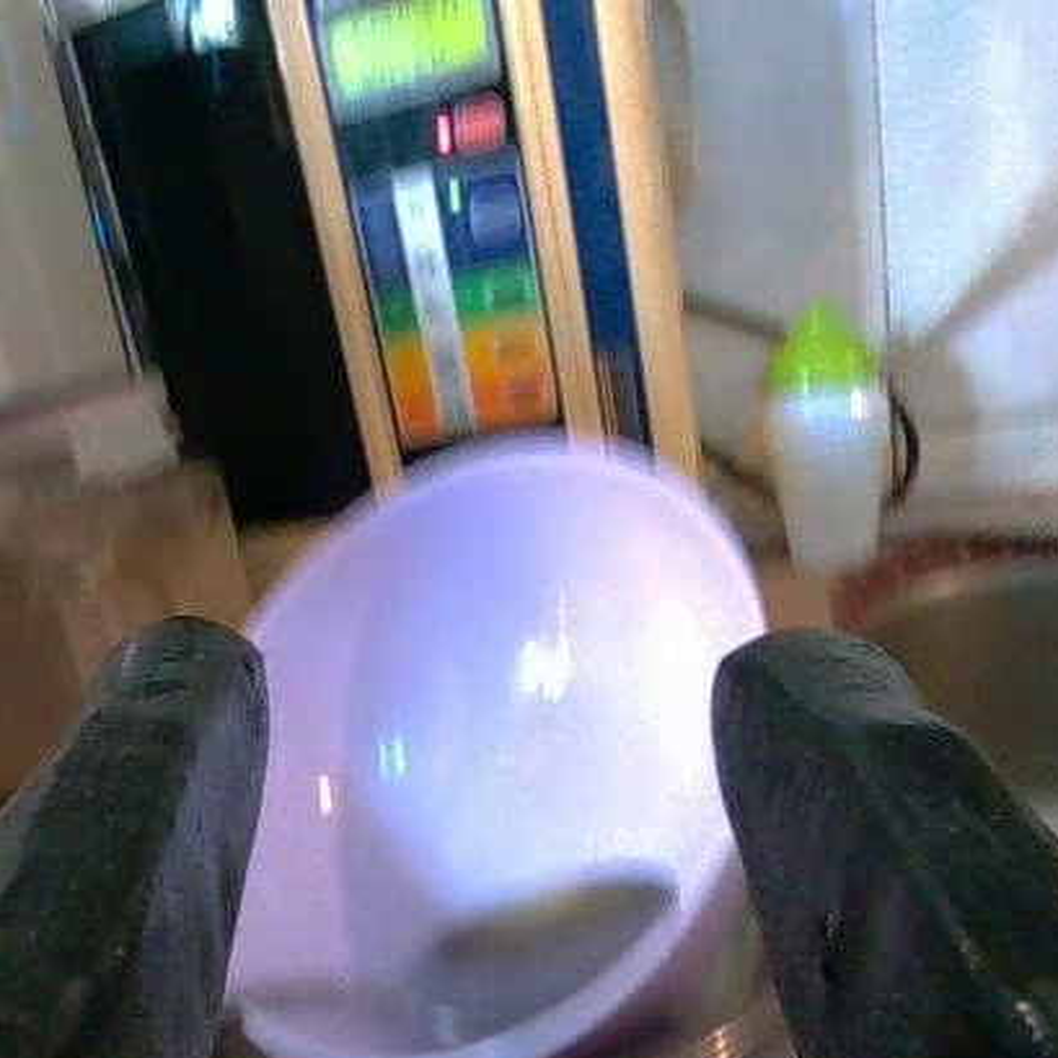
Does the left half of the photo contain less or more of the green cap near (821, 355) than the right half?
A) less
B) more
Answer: A
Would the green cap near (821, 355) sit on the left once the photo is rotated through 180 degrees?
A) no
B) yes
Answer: B
